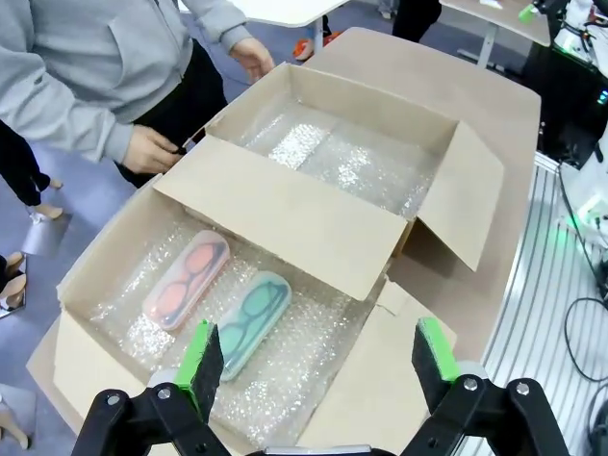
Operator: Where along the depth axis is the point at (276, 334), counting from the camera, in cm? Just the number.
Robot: 46.8
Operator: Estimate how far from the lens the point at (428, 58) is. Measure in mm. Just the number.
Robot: 845
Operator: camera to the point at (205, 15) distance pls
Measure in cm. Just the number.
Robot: 65.5
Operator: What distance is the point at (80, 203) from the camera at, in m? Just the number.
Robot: 1.811
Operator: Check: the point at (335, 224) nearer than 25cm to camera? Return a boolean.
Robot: False
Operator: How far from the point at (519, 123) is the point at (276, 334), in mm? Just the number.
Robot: 715
